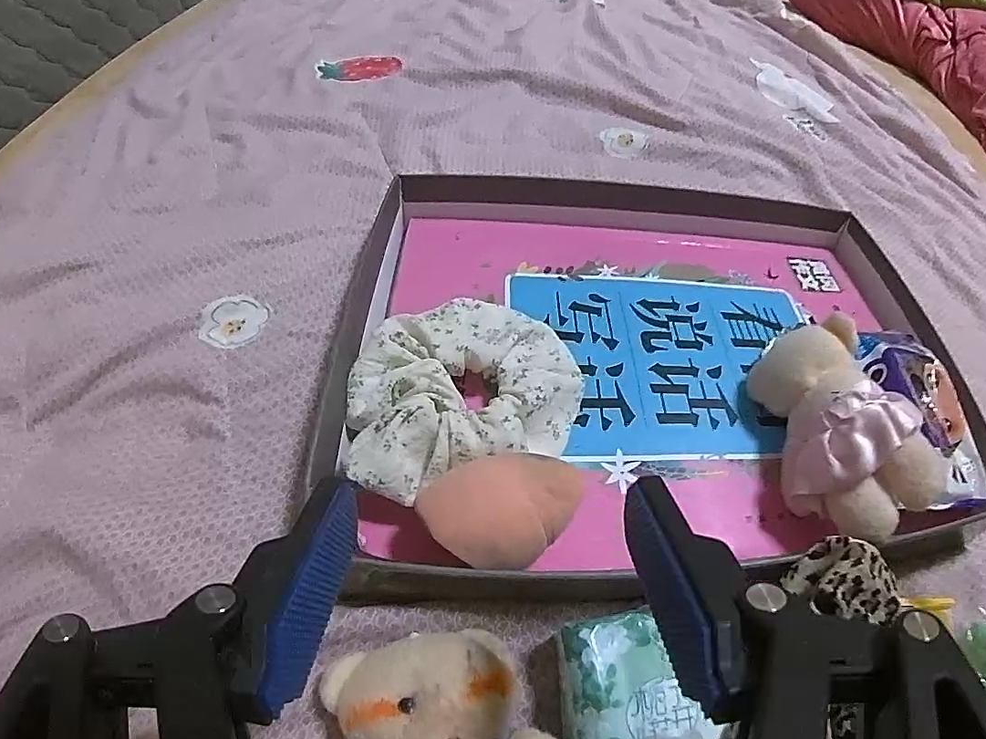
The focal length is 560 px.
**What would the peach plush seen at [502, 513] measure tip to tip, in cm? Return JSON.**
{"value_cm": 5}

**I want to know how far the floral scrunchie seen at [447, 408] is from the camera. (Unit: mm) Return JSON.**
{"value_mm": 204}

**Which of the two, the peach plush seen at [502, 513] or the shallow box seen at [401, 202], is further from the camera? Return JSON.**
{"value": "shallow box"}

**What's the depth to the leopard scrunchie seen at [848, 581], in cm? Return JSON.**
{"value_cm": 14}

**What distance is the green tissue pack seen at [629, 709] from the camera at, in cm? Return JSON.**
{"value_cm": 14}

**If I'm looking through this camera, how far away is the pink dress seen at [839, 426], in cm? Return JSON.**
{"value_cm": 18}

